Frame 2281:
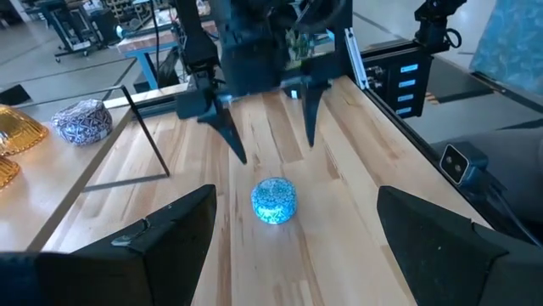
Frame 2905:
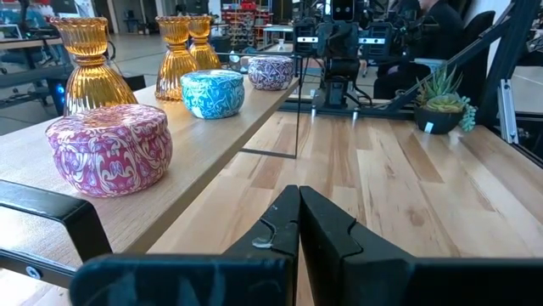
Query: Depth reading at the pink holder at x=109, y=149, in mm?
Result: 140 millimetres
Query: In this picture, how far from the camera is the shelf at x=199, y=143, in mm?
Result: 230 millimetres
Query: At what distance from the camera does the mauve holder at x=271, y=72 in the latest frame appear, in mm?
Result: 360 millimetres
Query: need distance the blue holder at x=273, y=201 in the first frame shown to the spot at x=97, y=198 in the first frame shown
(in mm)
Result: 345 millimetres
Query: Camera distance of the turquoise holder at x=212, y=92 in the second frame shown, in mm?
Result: 263 millimetres
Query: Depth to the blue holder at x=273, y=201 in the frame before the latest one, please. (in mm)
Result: 367 millimetres
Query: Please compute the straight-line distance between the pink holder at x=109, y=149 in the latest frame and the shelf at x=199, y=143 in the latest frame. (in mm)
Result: 93 millimetres
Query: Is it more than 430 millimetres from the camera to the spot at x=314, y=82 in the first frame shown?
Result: no
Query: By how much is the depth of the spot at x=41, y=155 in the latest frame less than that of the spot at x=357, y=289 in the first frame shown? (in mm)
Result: 94 millimetres
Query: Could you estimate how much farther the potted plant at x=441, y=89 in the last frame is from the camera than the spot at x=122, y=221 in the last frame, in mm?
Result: 474 millimetres
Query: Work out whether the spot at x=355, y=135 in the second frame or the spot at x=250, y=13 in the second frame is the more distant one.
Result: the spot at x=250, y=13 in the second frame
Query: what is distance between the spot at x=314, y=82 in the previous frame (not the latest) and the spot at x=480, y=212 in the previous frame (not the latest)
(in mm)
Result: 270 millimetres
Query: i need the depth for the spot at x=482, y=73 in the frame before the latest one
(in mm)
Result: 2579 millimetres
